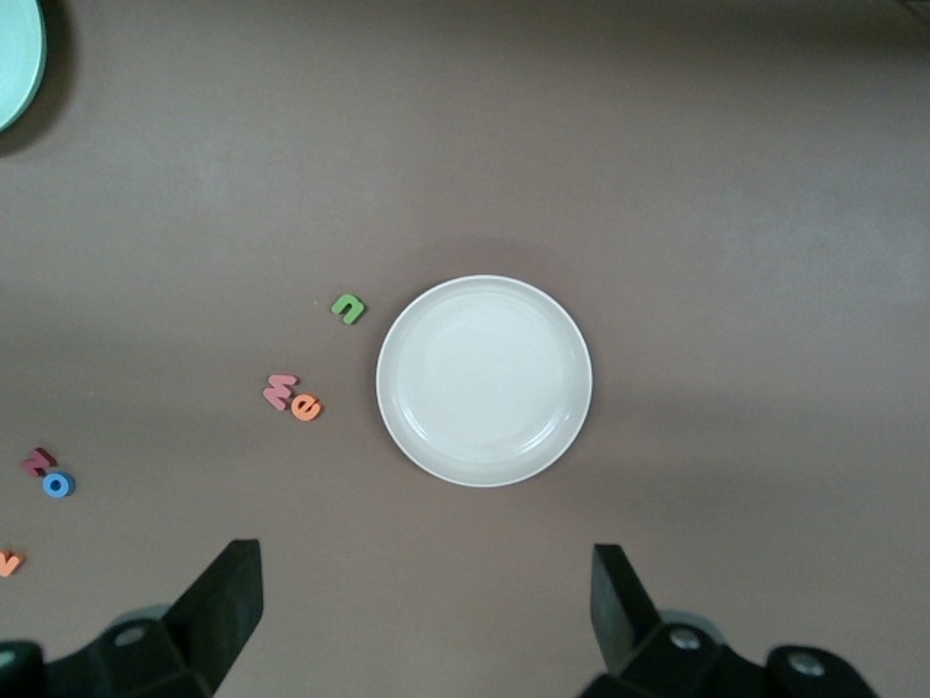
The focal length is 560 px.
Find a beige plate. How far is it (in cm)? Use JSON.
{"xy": [486, 380], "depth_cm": 53.6}
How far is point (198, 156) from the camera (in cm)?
51.1
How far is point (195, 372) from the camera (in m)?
0.54
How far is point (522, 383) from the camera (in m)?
0.54
